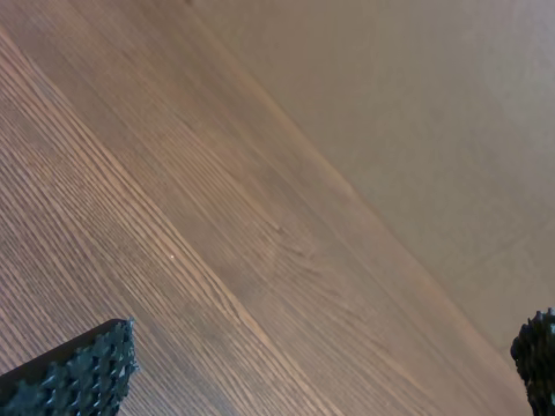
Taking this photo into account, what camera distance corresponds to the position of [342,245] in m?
0.486

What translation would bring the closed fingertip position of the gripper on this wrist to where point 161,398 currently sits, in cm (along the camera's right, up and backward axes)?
(-7.8, -8.0, -13.6)

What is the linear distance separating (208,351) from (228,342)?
19 mm

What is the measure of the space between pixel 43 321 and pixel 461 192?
545 millimetres

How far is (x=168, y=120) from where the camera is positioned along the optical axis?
0.419 metres

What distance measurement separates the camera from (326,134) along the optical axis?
631mm

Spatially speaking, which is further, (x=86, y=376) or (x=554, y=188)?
(x=554, y=188)

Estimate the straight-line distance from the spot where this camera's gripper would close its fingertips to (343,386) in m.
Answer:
0.270

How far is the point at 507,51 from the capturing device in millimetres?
487

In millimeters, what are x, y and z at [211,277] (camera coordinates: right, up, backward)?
(-53, -57, -314)

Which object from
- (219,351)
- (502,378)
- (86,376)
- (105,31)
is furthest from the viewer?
(502,378)

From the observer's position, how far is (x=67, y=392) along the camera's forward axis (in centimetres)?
7.0

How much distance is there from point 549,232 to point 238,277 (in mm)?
479

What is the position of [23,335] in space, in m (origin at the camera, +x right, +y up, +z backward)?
(-0.133, -0.068, -0.211)

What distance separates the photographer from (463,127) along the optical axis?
0.537 metres

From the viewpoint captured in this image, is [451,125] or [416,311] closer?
[416,311]

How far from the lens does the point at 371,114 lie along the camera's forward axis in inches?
23.26

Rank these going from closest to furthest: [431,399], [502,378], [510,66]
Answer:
[431,399]
[510,66]
[502,378]

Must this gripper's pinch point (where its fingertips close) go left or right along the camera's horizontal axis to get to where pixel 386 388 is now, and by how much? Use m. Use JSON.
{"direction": "right", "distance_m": 0.100}

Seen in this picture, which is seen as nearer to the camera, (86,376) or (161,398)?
(86,376)

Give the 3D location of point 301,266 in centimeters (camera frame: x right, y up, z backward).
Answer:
(2.6, -6.2, -40.2)

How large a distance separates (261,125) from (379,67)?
0.670 feet

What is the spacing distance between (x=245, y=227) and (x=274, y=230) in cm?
4.1

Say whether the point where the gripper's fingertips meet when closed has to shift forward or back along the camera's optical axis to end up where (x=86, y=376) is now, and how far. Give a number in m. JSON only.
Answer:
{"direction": "back", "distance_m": 0.020}

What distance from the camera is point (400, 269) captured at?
1.803ft

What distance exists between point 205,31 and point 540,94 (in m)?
0.534

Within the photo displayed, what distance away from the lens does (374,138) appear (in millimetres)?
599
